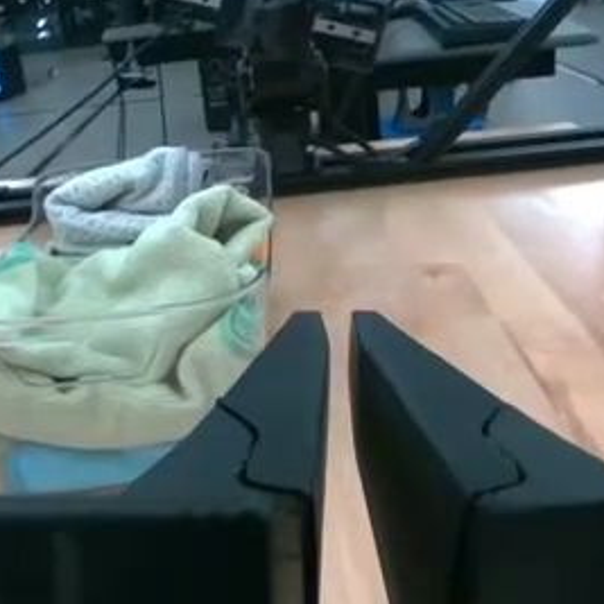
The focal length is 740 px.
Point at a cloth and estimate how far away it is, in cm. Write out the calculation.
Pixel: (107, 204)
Edge pixels: (50, 228), (202, 175)
Span in pixels = sqrt((202 - 50)^2 + (228 - 175)^2) = 161 px
Physical span: about 9.6 cm
Depth = focal length * physical span / span in pixels = 740 * 9.6 / 161 = 44.1 cm
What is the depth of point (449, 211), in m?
0.650
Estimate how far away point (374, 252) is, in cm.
58.9
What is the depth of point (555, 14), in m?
0.696
